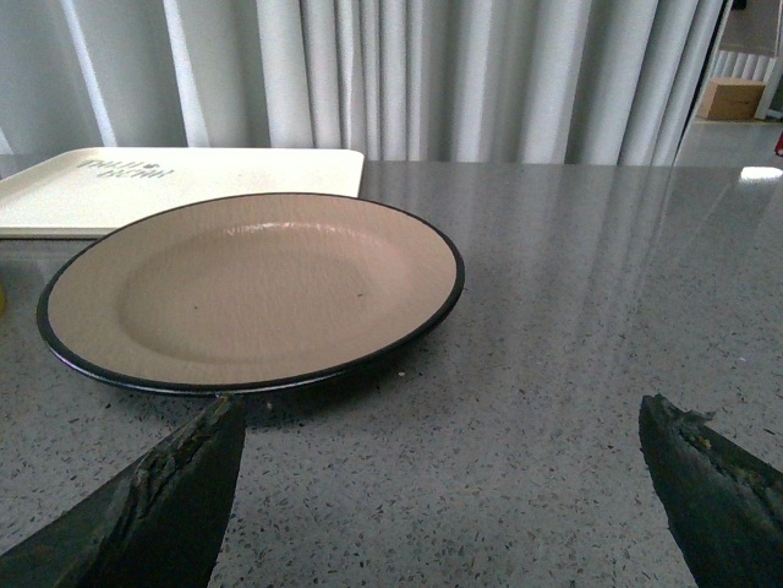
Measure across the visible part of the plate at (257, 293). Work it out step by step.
Actual span ≈ 21.2 cm
Edge pixels: (40, 302), (462, 284)
Apparent span = √((462 − 40)² + (302 − 284)²) = 422 px
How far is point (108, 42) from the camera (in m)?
0.609
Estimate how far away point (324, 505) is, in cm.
19.8
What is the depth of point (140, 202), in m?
0.508
